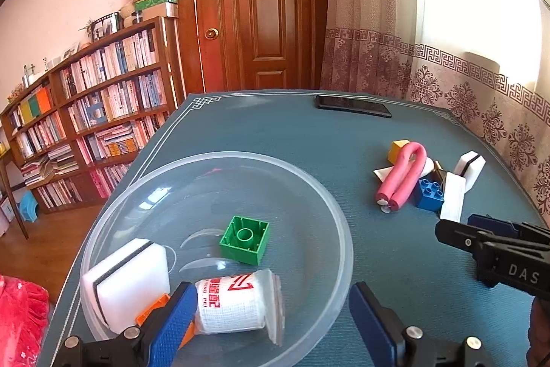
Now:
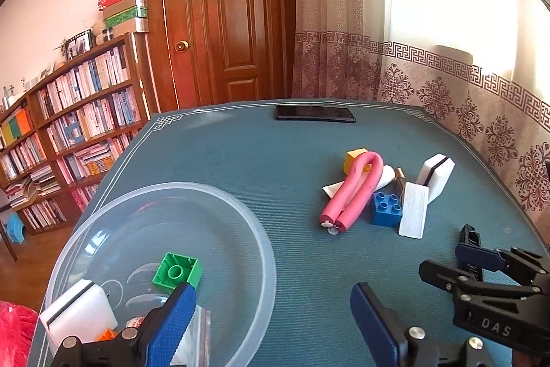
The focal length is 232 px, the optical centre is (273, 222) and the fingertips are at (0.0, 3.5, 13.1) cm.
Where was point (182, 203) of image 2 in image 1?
[243, 171]
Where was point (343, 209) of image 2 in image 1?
[394, 191]
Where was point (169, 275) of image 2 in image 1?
[238, 238]
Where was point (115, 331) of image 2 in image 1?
[168, 298]
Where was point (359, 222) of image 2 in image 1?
[407, 204]
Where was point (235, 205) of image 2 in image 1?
[301, 175]
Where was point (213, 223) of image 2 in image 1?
[276, 192]
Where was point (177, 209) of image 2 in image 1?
[236, 177]
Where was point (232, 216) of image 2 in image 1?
[299, 185]
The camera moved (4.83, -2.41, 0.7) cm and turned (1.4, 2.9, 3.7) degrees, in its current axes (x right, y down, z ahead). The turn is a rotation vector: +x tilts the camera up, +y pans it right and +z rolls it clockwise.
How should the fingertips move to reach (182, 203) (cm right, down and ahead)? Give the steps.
In image 1: (243, 171)
Lens distortion: too large to triangulate
Depth by eye ≈ 23.2 cm
Right of the camera ≈ -9.6 cm
Down from the camera ≈ -2.1 cm
Offset = (right, down, depth) - fingertips = (-9.6, -2.1, 23.2) - (0.0, 3.5, 13.1) = (-9.6, -5.6, 10.1) cm
Between the fingers? no
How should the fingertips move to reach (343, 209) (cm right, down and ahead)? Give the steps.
In image 1: (394, 191)
Lens distortion: too large to triangulate
Depth by eye ≈ 22.6 cm
Right of the camera ≈ 7.1 cm
Down from the camera ≈ -1.3 cm
Offset = (right, down, depth) - fingertips = (7.1, -1.3, 22.6) - (0.0, 3.5, 13.1) = (7.1, -4.8, 9.5) cm
Between the fingers? no
